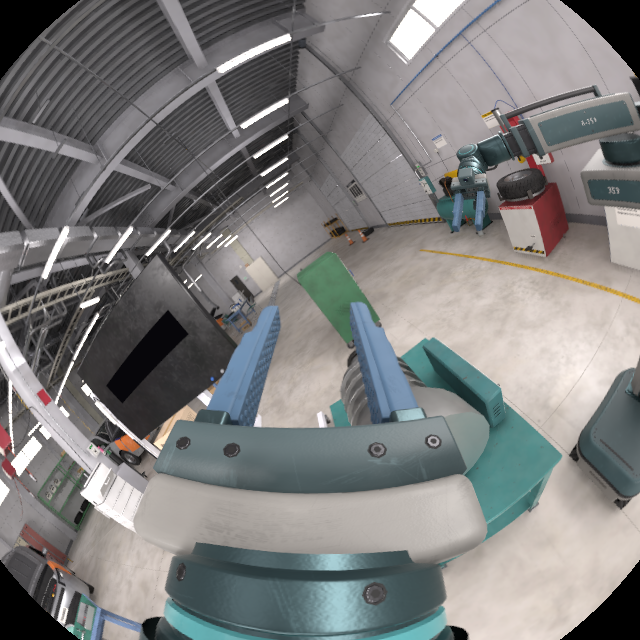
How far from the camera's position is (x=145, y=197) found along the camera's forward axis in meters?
5.072

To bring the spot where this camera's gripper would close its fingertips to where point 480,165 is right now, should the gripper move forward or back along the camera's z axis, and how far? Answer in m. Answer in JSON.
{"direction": "forward", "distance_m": 0.194}

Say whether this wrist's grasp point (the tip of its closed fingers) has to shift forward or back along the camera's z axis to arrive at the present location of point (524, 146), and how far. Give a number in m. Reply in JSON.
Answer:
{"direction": "forward", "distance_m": 0.116}

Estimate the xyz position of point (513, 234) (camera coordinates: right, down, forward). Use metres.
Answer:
(2.152, -0.951, 1.955)

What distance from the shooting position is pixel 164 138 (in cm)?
357.6

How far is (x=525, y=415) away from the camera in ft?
3.192

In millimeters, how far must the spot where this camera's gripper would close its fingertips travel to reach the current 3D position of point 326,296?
2473

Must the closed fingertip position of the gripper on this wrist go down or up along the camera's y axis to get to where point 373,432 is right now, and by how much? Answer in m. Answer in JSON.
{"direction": "down", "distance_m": 0.033}

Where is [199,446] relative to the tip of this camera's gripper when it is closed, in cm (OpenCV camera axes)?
(-2.9, 3.8, -11.5)

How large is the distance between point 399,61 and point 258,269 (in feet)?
45.658

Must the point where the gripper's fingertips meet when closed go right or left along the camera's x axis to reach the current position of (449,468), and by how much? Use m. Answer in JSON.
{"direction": "right", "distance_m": 0.034}

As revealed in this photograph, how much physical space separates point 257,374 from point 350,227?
40.905 ft

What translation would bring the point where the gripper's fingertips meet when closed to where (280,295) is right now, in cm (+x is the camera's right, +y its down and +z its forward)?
(-158.5, -98.2, 940.8)

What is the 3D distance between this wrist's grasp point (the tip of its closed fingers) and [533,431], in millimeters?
693

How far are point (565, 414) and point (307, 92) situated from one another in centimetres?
802.0

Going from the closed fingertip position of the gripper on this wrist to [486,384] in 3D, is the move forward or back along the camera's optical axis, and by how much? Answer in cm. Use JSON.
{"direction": "forward", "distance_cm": 33.6}

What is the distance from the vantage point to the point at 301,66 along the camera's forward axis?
3.604 meters

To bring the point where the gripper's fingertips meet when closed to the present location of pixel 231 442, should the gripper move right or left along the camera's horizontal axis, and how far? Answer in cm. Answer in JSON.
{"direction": "left", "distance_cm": 2.0}

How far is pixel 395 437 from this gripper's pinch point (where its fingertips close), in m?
0.120

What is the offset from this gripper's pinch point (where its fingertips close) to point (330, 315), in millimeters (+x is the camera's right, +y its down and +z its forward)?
(121, -47, 2533)
